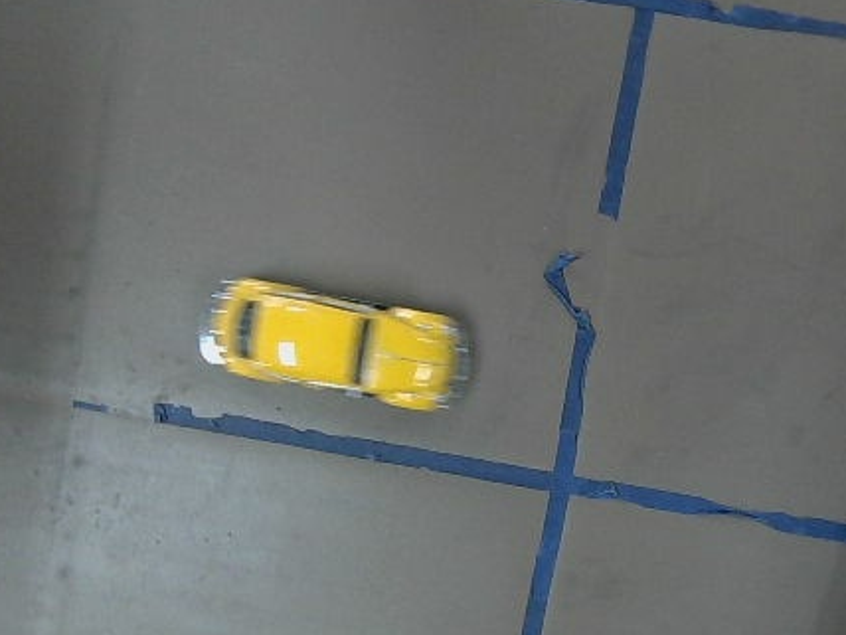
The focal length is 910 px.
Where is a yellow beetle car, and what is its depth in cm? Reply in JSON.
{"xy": [271, 331], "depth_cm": 44.2}
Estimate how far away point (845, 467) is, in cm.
46.2
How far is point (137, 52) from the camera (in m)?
0.449
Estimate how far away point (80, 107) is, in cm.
45.2
